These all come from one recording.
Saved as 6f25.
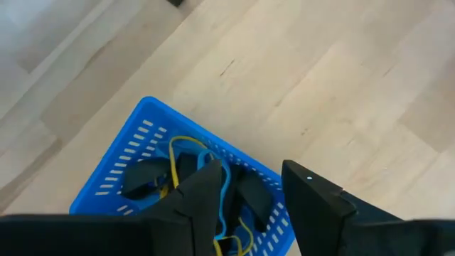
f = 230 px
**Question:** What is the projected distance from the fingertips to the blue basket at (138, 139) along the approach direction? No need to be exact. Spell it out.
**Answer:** Nine centimetres.

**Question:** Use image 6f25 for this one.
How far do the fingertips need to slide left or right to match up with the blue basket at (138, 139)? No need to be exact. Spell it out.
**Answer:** Nine centimetres to the left.

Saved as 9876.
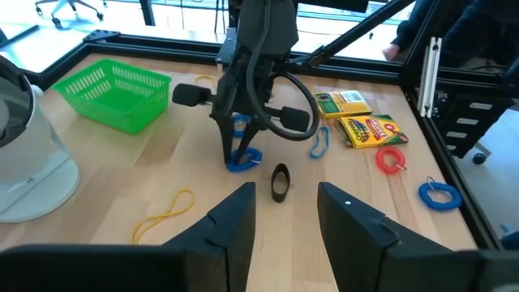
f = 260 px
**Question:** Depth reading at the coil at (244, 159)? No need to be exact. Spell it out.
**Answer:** Forty centimetres.

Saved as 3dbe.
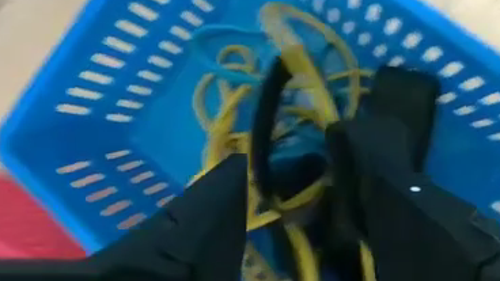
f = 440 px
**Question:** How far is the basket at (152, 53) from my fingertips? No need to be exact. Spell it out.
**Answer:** Eight centimetres.

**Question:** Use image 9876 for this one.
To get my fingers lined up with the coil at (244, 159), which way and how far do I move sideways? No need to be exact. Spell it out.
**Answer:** Four centimetres to the left.

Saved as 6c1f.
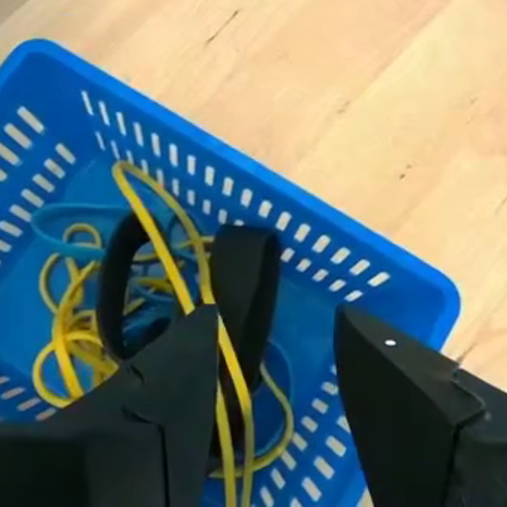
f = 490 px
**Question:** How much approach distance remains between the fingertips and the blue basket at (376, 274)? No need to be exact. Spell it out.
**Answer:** Four centimetres.

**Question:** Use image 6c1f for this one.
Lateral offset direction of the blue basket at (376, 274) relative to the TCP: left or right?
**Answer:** Right.

